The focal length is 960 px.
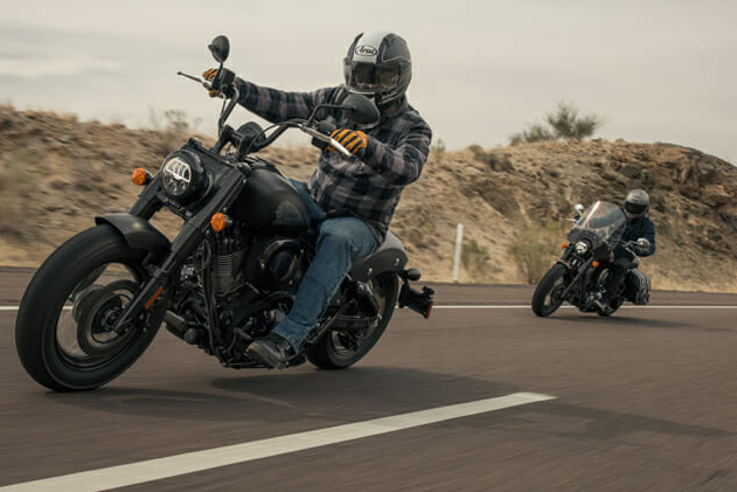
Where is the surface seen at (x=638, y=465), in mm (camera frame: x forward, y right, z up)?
(4020, 1124, -916)

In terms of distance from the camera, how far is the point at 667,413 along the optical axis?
5387 millimetres

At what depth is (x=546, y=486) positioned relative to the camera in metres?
3.56

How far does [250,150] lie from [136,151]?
17.5m

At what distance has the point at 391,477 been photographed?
3.50 m

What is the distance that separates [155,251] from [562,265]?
315 inches

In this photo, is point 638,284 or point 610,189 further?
point 610,189

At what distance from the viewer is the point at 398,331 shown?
8545mm

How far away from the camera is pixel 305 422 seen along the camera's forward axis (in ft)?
14.2

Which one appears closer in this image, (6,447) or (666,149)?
(6,447)

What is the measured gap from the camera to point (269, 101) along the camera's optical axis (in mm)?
5594

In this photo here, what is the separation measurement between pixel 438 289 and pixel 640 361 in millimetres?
7792

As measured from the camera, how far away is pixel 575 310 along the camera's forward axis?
1328cm

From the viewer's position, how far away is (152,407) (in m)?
4.35

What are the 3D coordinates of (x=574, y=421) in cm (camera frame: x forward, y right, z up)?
(491, 105, -89)

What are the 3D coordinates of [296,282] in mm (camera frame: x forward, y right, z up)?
(5069, -383, -191)

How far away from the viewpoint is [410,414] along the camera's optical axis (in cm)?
473

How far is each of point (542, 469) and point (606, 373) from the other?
3.15 meters

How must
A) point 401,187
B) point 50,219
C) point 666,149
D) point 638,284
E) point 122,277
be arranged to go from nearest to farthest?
1. point 122,277
2. point 401,187
3. point 638,284
4. point 50,219
5. point 666,149

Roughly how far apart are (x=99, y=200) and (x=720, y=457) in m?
15.9

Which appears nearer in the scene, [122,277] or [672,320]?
[122,277]

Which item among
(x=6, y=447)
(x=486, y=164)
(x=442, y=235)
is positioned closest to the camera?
(x=6, y=447)

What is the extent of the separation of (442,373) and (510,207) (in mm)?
29873
